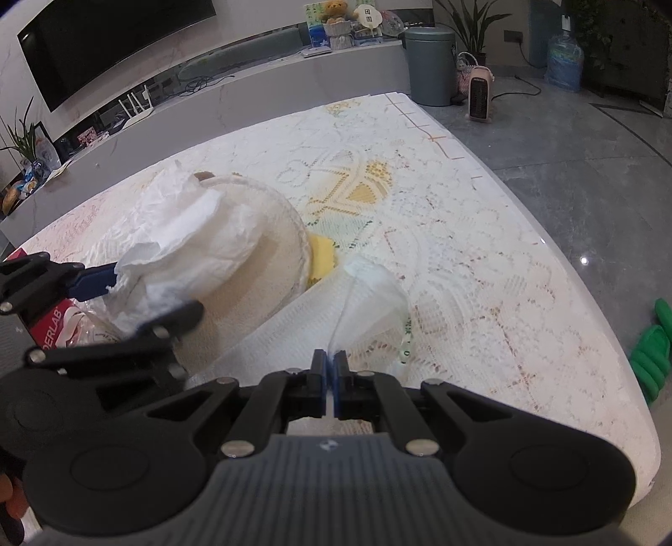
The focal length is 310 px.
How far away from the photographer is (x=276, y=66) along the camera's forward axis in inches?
47.41

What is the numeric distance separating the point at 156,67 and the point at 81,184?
0.806 meters

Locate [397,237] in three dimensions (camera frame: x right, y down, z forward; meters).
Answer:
(0.049, -0.034, 0.231)

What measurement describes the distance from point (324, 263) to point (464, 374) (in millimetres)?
115

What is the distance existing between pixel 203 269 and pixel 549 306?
0.671 feet

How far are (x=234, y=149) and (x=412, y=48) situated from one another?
121.4cm

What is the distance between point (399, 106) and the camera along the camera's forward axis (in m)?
0.383

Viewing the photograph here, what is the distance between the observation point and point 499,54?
1398 mm

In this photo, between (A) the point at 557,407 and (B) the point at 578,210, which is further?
(B) the point at 578,210

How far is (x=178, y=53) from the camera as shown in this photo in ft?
3.871

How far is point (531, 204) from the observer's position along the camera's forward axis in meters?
0.767

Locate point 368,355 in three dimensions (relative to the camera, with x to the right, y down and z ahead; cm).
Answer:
(1.5, 3.1, 13.1)

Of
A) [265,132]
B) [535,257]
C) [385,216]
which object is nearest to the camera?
[535,257]

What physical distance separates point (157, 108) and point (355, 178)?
5.190ft

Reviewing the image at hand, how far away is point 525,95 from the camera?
50.16 inches

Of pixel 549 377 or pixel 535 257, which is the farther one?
pixel 535 257

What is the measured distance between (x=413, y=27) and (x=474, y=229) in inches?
58.47

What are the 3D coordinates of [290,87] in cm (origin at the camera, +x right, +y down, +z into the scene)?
(-19.8, -92.0, 128.2)

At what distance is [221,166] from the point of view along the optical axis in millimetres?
362

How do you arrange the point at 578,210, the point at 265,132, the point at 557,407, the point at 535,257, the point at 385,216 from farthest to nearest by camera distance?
the point at 578,210 → the point at 265,132 → the point at 385,216 → the point at 535,257 → the point at 557,407

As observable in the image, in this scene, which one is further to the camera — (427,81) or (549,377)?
(427,81)

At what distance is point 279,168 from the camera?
1.066 ft

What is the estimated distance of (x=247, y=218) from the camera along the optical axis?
14.2 cm
